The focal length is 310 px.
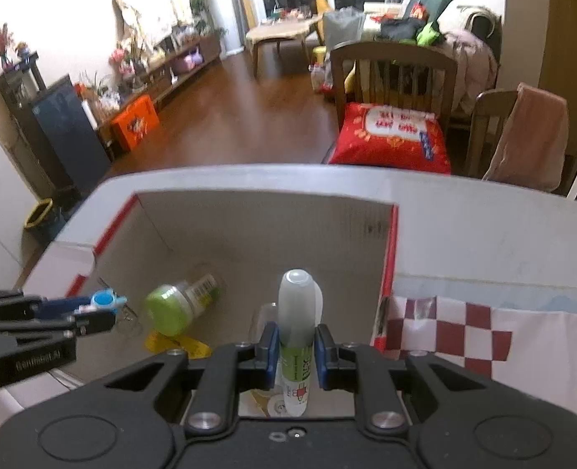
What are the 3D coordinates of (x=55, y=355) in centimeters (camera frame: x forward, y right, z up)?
(13.4, -13.9, -6.7)

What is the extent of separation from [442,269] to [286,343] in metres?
0.259

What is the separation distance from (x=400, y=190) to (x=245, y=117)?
223.4cm

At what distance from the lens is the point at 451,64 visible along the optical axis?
0.844m

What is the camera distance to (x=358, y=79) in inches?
59.11

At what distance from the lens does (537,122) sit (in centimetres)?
57.2

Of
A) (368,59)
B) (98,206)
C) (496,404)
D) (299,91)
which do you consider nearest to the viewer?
(496,404)

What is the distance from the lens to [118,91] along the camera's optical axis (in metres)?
2.468

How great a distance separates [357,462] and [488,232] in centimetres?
38.8

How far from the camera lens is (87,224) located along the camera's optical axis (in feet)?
1.643

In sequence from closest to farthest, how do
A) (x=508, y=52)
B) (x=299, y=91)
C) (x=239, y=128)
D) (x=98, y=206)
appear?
(x=98, y=206), (x=508, y=52), (x=239, y=128), (x=299, y=91)

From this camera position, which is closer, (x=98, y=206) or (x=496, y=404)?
(x=496, y=404)

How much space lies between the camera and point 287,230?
30.6cm

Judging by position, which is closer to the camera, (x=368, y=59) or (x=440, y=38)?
(x=368, y=59)

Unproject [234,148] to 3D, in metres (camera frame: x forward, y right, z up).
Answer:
(2.077, -0.376, 0.597)

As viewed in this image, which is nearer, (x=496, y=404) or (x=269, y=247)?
(x=496, y=404)

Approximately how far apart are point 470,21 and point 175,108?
2.715 meters

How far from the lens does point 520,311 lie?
261mm

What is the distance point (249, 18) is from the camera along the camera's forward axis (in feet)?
12.489

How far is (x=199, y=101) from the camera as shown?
2.884 metres

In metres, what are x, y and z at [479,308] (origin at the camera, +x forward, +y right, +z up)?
(0.274, 0.200, -0.073)

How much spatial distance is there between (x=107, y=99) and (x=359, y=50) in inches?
91.71

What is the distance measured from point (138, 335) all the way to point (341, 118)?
3.489 ft
